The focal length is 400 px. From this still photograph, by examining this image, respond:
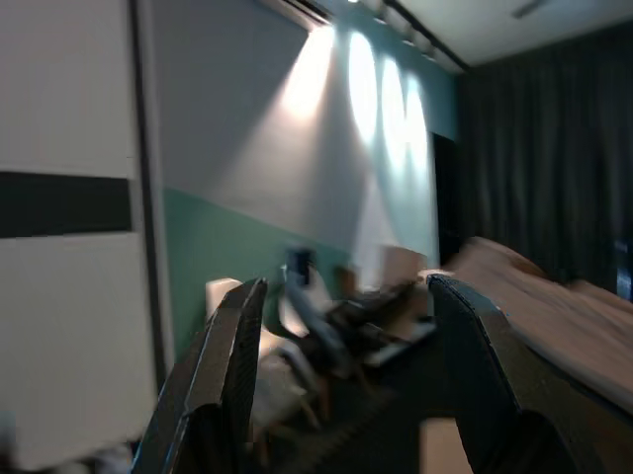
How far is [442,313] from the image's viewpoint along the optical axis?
100mm

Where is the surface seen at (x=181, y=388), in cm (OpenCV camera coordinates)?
(-2.4, 2.7, 7.0)

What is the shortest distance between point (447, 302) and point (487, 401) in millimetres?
27

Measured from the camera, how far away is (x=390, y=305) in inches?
12.31

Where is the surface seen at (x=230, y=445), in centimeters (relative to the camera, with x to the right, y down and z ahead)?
(-1.5, 3.8, 7.1)

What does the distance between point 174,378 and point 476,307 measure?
0.206ft

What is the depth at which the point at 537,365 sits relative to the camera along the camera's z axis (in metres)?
0.073

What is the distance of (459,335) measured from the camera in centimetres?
8.9

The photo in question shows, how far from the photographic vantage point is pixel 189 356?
76 mm

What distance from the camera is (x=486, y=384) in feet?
0.248

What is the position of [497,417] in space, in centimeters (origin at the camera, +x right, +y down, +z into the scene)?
(3.2, 3.3, 7.1)

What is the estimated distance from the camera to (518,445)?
69 mm

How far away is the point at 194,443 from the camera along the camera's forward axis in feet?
0.209

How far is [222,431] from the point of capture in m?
0.069
